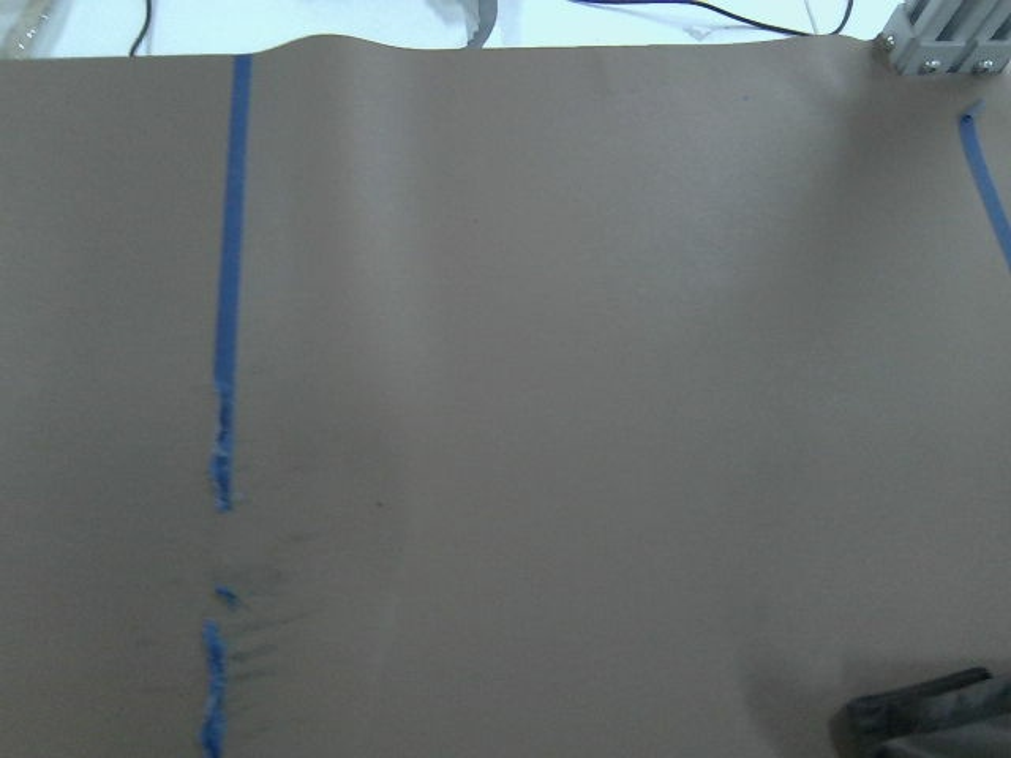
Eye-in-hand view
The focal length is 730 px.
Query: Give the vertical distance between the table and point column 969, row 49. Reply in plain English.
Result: It's 0.9 inches up.
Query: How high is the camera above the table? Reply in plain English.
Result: The camera is at 12.4 inches.
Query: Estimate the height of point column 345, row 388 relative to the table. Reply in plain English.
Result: It's 0.0 inches up.
